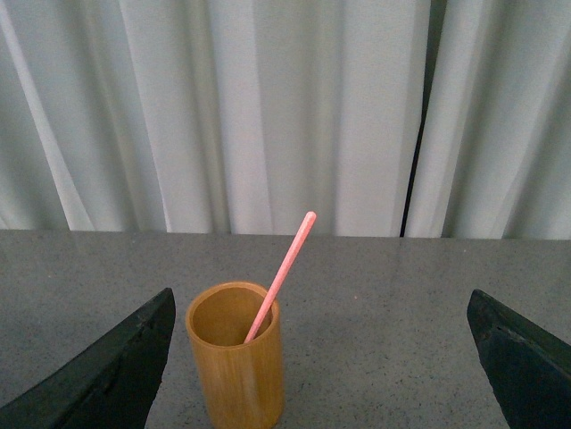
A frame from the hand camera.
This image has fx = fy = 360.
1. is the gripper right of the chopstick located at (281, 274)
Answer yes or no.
Yes.
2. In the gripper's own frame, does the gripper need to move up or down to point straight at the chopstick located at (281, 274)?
Down.
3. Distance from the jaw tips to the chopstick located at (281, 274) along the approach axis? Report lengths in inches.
6.5 inches.
